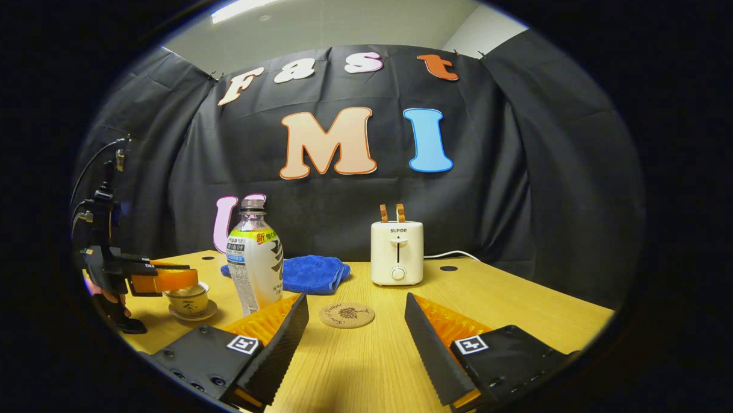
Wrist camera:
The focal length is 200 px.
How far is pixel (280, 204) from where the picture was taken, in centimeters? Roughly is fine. 75
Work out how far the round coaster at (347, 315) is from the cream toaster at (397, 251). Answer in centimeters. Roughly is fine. 21
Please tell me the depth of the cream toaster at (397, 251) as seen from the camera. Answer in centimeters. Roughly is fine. 45
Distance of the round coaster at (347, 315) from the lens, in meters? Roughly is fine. 0.30
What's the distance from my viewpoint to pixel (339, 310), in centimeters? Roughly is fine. 32
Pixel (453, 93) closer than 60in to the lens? Yes
